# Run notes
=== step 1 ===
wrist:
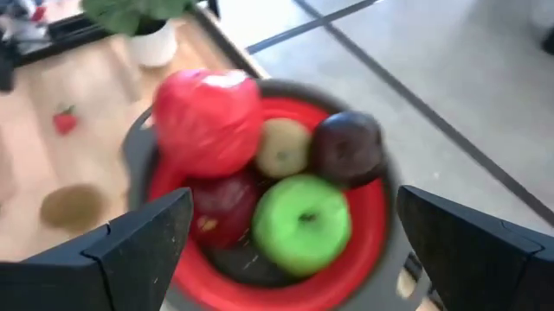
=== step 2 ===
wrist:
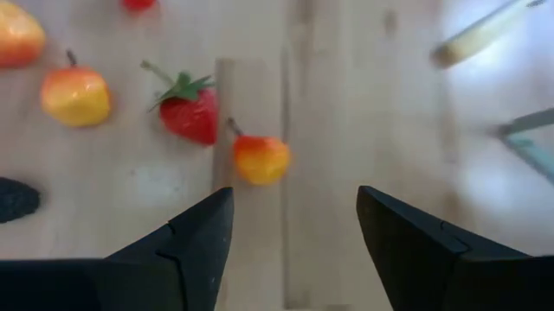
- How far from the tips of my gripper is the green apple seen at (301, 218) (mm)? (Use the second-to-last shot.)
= 102
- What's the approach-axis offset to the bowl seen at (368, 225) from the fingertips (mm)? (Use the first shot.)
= 89
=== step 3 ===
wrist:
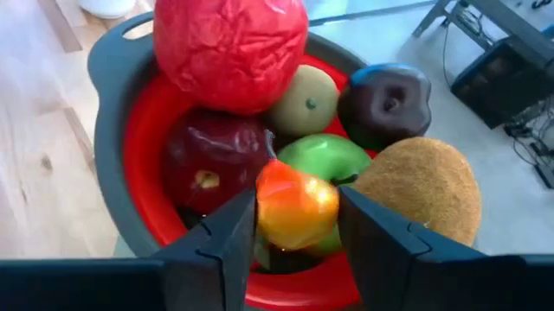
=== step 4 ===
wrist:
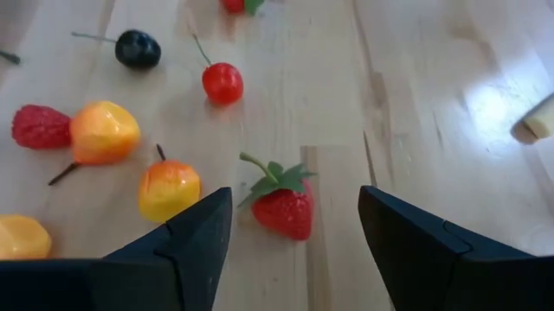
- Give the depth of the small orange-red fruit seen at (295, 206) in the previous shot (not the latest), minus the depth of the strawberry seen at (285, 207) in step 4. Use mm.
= -36
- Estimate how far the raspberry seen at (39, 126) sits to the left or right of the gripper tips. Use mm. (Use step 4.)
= 128 to the left
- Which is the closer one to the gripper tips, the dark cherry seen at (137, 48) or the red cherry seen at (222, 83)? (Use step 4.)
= red cherry
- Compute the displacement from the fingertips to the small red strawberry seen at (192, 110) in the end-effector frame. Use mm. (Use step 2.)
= 53 to the left, 26 up and 48 forward
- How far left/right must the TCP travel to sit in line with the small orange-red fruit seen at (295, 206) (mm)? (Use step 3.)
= 4 to the left
